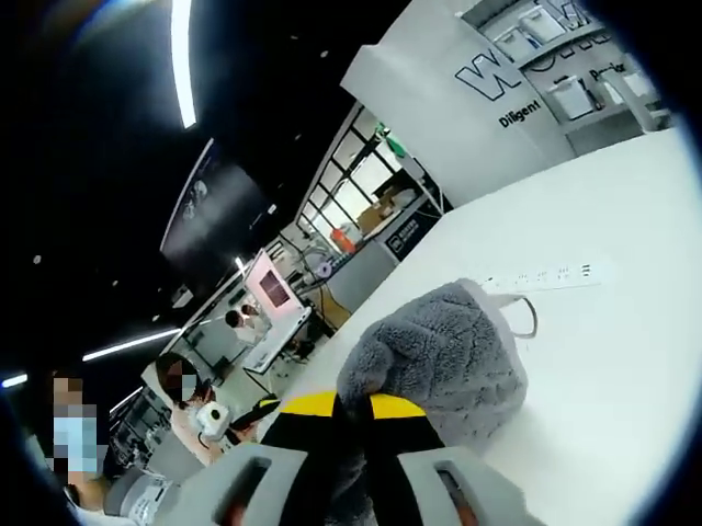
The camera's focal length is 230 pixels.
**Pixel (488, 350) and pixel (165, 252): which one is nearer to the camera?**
pixel (488, 350)

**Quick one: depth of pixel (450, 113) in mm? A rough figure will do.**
about 1680 mm

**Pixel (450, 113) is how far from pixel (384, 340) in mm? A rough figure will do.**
about 2489 mm

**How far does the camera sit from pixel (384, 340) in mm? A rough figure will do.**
about 107 mm

